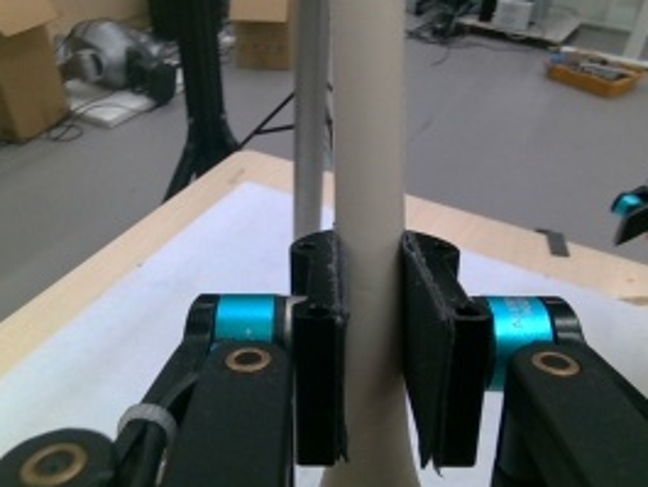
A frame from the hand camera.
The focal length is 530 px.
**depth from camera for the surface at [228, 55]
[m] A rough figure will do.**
Approx. 2.9 meters

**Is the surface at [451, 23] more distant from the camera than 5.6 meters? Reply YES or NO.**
NO

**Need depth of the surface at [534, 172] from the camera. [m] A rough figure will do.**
Approx. 2.1 meters

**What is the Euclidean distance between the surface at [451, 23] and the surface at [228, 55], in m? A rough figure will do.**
Approx. 1.5 meters

